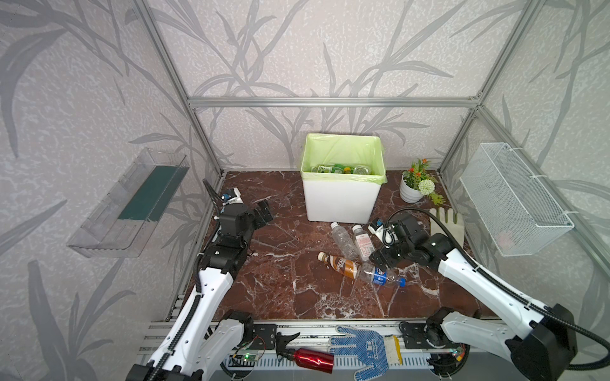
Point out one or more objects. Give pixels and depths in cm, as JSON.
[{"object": "potted plant white pot", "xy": [417, 183], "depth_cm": 100.5}, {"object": "red metal flask", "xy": [323, 362], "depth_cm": 67.0}, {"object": "blue dotted knit glove", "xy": [370, 346], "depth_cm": 72.6}, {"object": "white wire mesh basket", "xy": [515, 220], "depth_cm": 79.2}, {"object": "clear bottle white cap", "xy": [344, 243], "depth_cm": 95.5}, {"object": "yellow sponge pad", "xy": [392, 344], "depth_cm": 73.0}]
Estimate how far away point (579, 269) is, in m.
0.622
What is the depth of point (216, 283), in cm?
48.3
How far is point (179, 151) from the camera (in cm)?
96.2
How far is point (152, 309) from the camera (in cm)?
78.8
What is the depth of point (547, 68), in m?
0.710
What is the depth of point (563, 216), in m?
0.625
